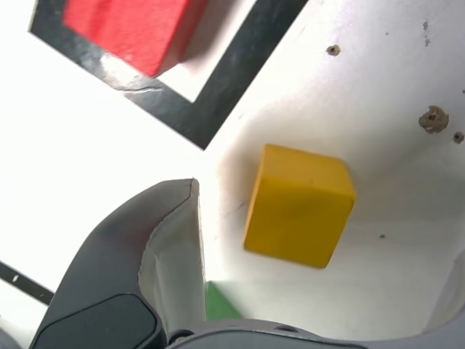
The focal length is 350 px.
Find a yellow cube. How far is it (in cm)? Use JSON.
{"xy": [305, 195], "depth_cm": 14.4}
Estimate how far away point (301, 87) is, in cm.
16.0
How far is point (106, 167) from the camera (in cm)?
20.5
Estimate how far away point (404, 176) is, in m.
0.171
